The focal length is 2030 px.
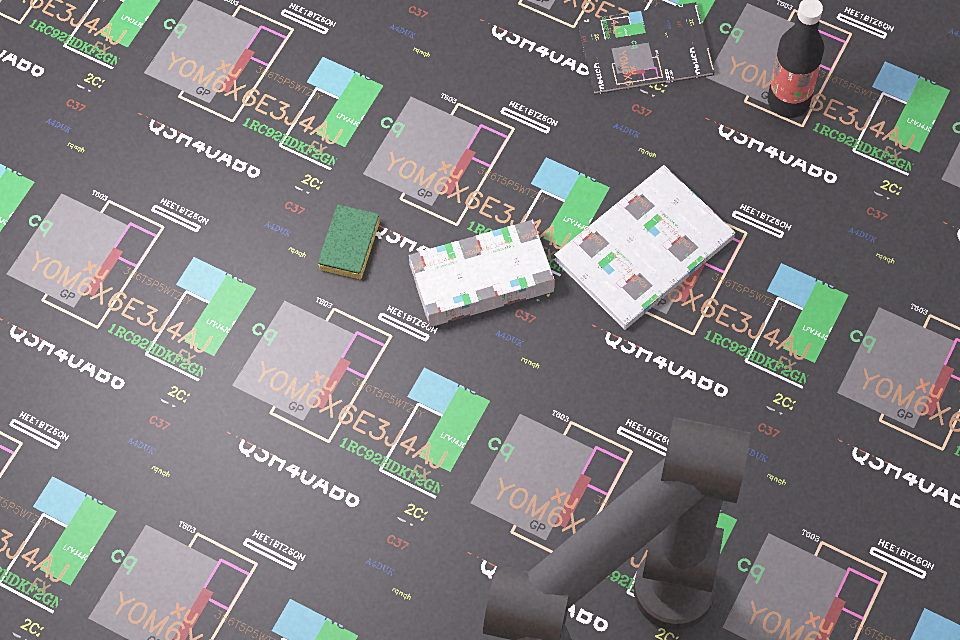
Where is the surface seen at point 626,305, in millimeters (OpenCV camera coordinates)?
(193, -19, 2674)

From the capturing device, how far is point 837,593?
252.5 centimetres

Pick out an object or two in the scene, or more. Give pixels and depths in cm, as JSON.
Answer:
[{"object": "sponge", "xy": [348, 241], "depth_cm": 271.1}]

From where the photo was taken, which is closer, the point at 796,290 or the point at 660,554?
the point at 660,554

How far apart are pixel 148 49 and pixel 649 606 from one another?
3.509 feet

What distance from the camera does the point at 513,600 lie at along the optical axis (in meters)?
2.147

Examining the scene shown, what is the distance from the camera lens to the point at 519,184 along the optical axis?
2769 mm

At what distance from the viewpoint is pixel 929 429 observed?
2612 mm

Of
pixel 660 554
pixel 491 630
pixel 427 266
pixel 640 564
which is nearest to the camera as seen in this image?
pixel 491 630

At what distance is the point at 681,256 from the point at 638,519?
64.9 centimetres

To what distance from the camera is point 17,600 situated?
253.9 cm

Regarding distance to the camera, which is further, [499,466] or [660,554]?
[499,466]

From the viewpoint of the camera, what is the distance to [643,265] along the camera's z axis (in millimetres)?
2697

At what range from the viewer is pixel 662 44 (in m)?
2.846

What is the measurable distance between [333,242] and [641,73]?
0.499 m

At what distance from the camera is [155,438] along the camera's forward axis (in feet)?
8.614

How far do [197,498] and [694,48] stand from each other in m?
0.934

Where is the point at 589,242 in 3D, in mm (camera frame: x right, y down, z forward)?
(147, -104, 2712)
